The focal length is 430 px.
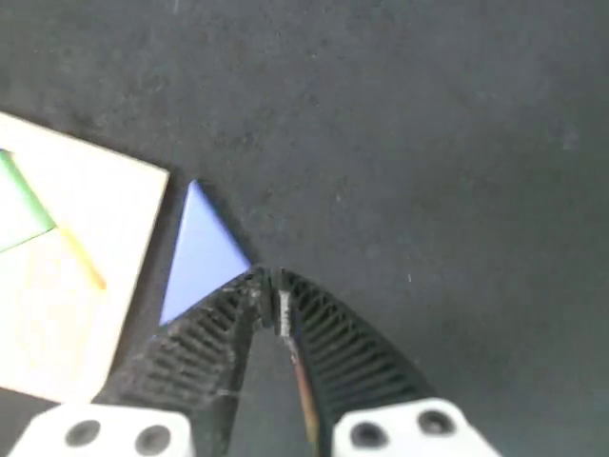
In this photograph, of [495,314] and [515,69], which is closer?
[515,69]

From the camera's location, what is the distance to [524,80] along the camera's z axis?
0.17 m

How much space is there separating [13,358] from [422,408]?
202 mm

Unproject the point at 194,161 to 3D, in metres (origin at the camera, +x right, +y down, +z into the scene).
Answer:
(-0.050, -0.028, 0.178)

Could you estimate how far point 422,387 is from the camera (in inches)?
3.40

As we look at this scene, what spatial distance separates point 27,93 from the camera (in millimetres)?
166

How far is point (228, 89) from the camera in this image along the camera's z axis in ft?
0.55

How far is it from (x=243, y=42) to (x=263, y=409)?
17.4 cm

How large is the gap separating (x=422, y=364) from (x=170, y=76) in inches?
6.90

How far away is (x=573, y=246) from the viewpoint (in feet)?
0.66

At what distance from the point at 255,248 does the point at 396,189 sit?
0.221ft

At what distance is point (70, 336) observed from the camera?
0.647 feet

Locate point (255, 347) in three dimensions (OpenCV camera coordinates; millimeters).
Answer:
(-29, 58, 208)

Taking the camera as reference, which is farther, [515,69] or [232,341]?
[515,69]

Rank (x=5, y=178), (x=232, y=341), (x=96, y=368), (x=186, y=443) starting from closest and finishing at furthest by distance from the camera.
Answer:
(x=186, y=443) → (x=232, y=341) → (x=5, y=178) → (x=96, y=368)

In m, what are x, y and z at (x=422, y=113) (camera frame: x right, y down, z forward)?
(0.044, -0.047, 0.176)

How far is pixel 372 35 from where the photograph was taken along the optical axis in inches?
6.51

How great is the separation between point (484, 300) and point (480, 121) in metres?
0.09

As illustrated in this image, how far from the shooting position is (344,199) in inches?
7.34

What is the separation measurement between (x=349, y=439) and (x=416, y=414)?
0.044ft

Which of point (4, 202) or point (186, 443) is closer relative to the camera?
point (186, 443)

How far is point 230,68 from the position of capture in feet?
0.55

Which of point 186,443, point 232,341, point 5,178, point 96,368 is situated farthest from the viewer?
point 96,368
